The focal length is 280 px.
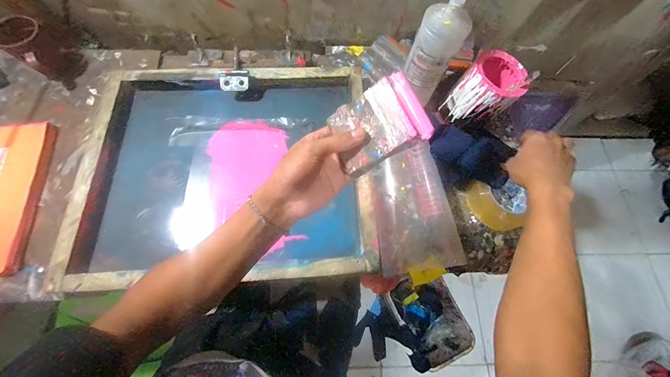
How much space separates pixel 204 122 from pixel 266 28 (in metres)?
0.286

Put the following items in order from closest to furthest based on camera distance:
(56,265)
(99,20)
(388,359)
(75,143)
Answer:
(56,265) < (75,143) < (99,20) < (388,359)

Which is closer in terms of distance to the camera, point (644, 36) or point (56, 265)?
point (56, 265)

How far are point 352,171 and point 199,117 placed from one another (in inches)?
19.46

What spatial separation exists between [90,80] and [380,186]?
739 mm

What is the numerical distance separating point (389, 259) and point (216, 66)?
567 mm

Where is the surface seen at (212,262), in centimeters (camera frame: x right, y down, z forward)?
(-13.7, 8.4, 31.7)

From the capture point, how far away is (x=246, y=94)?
2.133ft

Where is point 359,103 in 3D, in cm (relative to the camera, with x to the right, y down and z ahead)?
(2.6, -9.2, 30.4)

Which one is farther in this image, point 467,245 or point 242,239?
point 467,245

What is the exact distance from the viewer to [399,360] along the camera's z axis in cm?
108.5

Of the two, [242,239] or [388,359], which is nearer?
[242,239]

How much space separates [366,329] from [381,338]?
0.220ft

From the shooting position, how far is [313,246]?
547mm

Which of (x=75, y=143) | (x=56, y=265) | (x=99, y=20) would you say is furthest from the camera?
(x=99, y=20)

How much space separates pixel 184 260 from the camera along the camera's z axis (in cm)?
32.8

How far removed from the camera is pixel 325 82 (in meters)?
0.659

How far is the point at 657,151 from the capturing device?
1505 millimetres

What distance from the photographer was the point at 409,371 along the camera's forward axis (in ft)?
3.482

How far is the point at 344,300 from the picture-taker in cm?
59.3

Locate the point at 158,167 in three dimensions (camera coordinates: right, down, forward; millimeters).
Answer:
(-372, -44, 595)

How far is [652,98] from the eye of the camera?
1556mm

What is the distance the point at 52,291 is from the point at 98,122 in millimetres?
344
